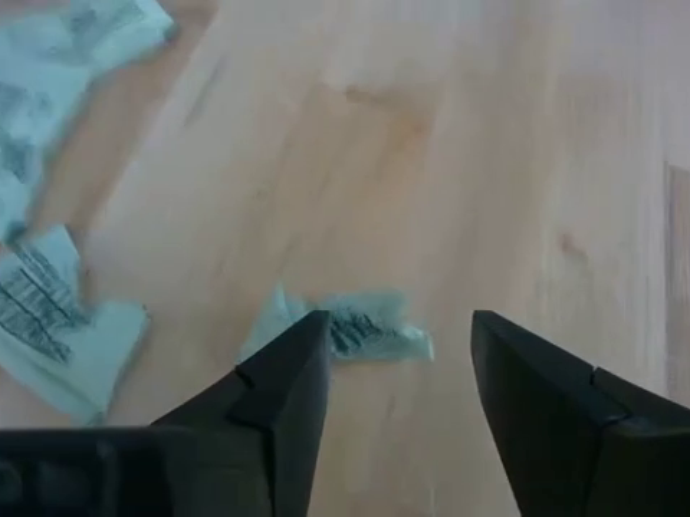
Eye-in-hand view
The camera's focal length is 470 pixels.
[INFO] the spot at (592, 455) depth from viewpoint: 5.9 centimetres
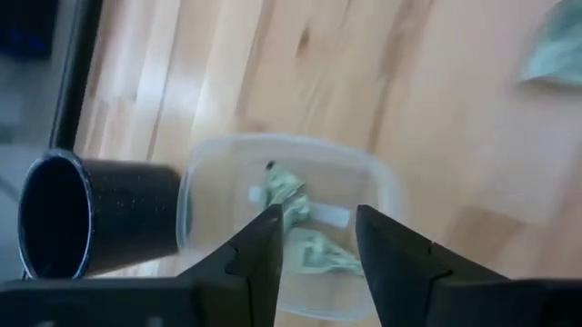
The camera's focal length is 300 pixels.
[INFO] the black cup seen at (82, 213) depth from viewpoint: 25.0 centimetres
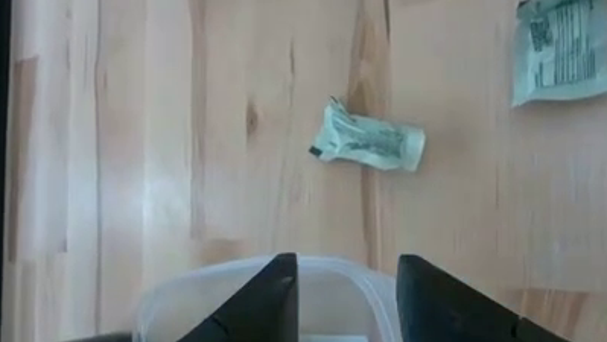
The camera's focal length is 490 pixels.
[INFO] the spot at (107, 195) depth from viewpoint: 34.5 centimetres
